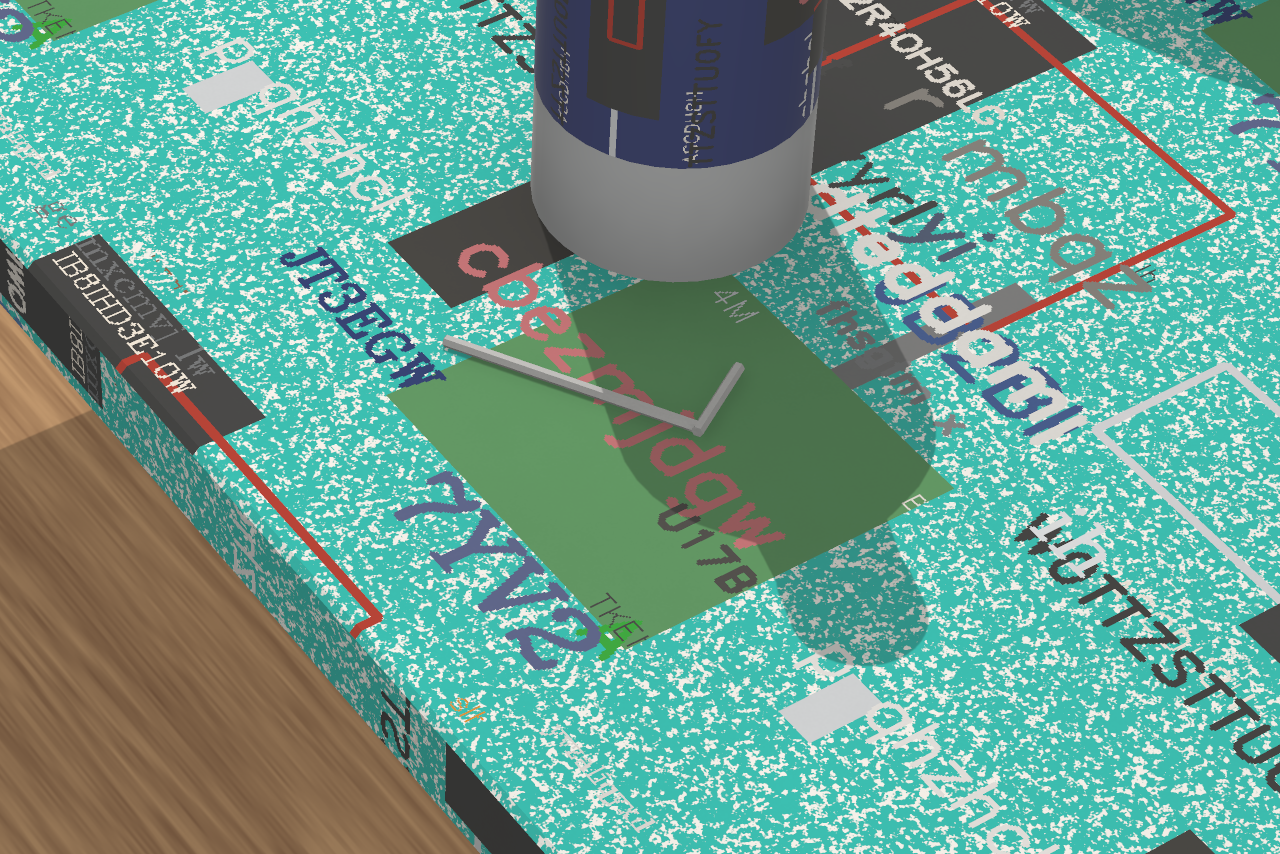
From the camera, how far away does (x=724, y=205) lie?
1.19 m

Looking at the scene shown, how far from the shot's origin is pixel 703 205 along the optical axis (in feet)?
3.89

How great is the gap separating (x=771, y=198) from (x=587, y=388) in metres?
0.07

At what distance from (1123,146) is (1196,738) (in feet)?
0.72

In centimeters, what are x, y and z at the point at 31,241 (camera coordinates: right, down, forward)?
(-16.2, -4.9, 120.5)

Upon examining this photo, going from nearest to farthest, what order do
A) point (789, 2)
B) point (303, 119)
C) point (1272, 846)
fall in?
point (1272, 846) < point (789, 2) < point (303, 119)

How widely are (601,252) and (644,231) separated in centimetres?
1.6

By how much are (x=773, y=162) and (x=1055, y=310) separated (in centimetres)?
8.6

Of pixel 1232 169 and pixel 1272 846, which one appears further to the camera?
pixel 1232 169

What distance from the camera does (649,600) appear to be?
1120 millimetres

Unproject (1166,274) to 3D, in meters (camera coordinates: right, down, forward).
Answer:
(0.141, -0.041, 1.215)

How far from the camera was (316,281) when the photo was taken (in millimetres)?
1199

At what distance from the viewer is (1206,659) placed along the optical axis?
43.87 inches

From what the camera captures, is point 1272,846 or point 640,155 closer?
point 1272,846

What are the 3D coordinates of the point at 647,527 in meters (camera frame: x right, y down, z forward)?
(0.002, 0.025, 1.139)

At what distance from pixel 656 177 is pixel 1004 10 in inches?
6.33

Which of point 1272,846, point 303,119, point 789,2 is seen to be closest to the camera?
point 1272,846

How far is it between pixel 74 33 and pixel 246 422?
164mm

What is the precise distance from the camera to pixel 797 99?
1.18 m

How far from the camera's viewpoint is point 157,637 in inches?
79.65

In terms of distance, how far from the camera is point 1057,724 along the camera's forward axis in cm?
109.7

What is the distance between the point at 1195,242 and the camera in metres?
1.23
